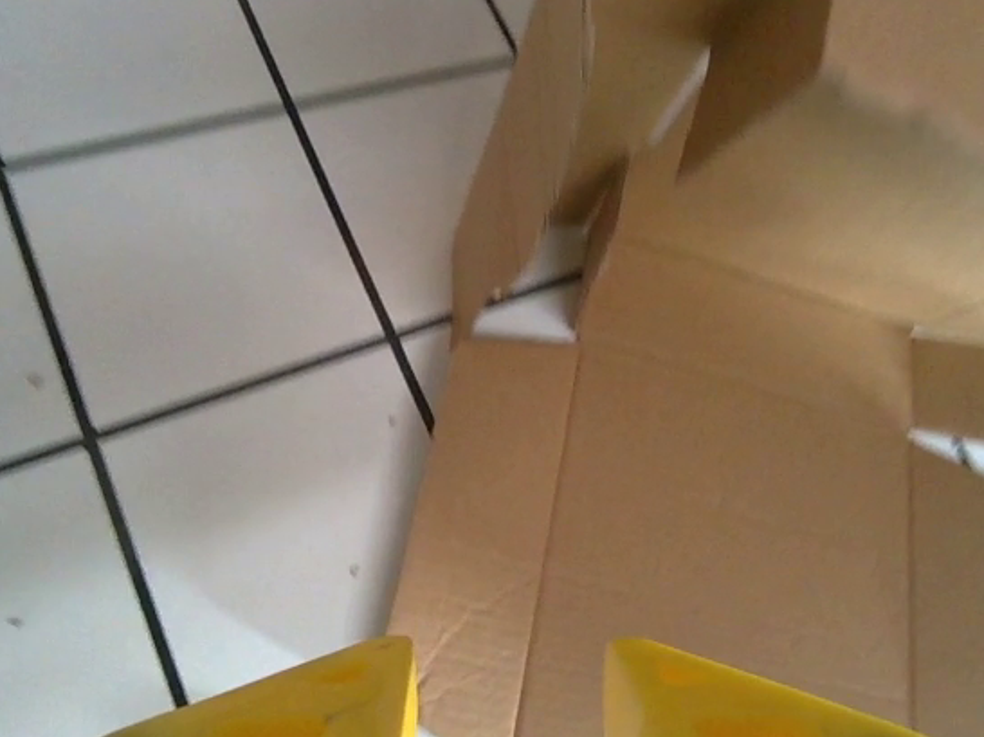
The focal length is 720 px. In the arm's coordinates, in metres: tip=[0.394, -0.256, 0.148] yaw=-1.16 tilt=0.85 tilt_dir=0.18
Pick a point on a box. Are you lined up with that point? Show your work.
Box: at (736, 483)
Going straight down, the gripper lands at: (392, 676)
Error right in the picture ≈ 0.122 m
Error up in the picture ≈ 0.068 m
Picture right, in the arm's axes = (cos(yaw), sin(yaw)) = (cos(-1.16), sin(-1.16)) = (0.399, -0.917)
Picture up, in the arm's axes = (-sin(yaw), cos(yaw)) = (0.917, 0.399)
Move = error right × picture right + error up × picture up = 0.122 × (0.399, -0.917) + 0.068 × (0.917, 0.399) = (0.111, -0.085) m
New position = tip + move = (0.394, -0.256) + (0.111, -0.085) = (0.505, -0.341) m
Length of the move = √(0.111² + (-0.085)²) = 0.140 m
Lined up (within 0.02 m)? 0.140 ≥ 0.02, so no
